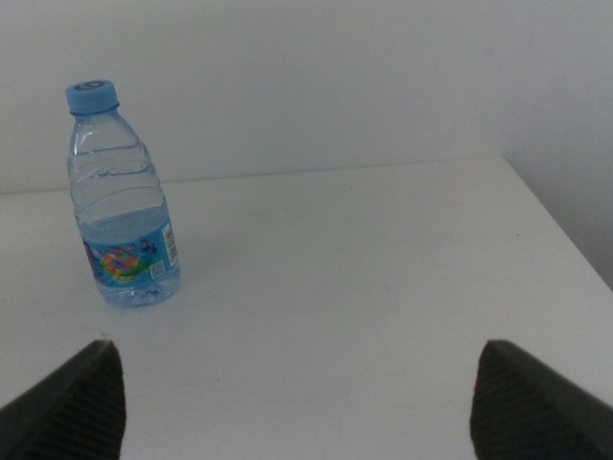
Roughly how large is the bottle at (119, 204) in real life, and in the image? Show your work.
Actual size ≈ 16.8 cm
Edges: (89, 82), (144, 304)
Apparent size = sqrt((144 - 89)^2 + (304 - 82)^2) = 229 px
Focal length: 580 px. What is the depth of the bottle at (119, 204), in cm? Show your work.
Distance = focal length * actual size / apparent size = 580 * 16.8 / 229 = 42.6 cm
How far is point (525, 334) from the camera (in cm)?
38.4
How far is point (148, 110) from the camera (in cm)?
62.6
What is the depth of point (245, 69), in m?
0.599
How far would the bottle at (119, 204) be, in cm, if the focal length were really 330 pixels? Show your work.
Distance = focal length * actual size / apparent size = 330 * 16.8 / 229 = 24.2 cm
